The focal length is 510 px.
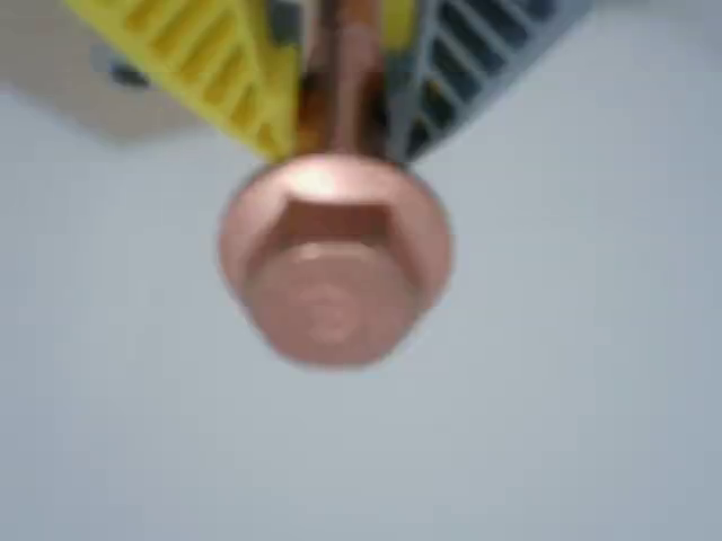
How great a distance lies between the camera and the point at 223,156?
31.8cm

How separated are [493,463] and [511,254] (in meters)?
0.168

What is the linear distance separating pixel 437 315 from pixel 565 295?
0.277 ft

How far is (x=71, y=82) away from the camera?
0.300 meters

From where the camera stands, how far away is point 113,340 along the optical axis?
14.44 inches

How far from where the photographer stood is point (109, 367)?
375mm

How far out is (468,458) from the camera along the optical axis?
15.31 inches

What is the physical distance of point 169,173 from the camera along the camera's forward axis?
0.321m

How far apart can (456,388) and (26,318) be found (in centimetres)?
30.7

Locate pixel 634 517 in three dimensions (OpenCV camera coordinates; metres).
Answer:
(0.221, 0.197, 0.397)

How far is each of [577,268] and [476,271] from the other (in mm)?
64

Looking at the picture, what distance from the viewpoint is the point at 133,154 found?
1.037 ft

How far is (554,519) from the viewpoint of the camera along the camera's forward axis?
40.1cm

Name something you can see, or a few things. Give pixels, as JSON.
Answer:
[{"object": "copper bolt", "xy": [336, 274]}]

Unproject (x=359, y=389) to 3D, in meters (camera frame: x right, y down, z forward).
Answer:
(0.008, 0.092, 0.374)
